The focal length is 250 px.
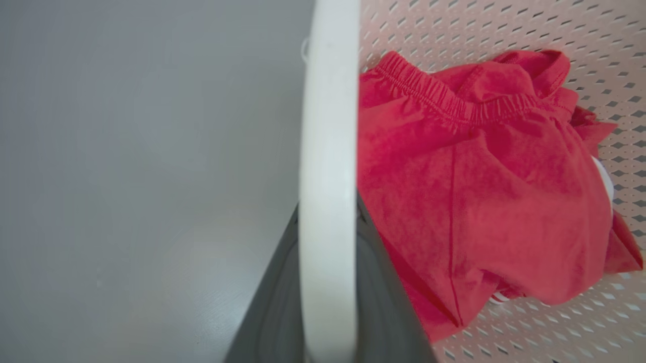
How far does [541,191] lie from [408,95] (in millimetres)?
87

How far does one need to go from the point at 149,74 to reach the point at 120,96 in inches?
1.00

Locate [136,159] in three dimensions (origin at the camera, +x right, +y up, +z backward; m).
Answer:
(-0.131, 0.010, -0.171)

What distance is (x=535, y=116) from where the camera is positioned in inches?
5.31

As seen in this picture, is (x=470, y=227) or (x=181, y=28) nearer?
(x=470, y=227)

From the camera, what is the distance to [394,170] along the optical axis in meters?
0.140

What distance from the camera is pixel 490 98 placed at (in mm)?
148

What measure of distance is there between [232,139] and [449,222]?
0.487 ft

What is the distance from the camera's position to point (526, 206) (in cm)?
11.7

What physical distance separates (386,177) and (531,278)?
0.277ft

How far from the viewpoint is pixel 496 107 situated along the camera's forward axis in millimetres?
145

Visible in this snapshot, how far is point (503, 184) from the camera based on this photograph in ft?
0.404

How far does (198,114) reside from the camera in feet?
0.571

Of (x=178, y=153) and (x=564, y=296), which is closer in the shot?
(x=564, y=296)

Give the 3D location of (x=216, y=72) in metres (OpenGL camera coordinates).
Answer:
(-0.077, 0.073, -0.177)

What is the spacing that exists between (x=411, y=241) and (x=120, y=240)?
191 millimetres

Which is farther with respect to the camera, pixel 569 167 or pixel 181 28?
pixel 181 28

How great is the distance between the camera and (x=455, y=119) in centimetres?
14.8

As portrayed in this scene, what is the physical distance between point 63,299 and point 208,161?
0.137 meters

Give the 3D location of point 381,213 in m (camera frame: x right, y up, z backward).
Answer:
(0.033, -0.022, -0.134)

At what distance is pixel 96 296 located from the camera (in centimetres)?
16.0
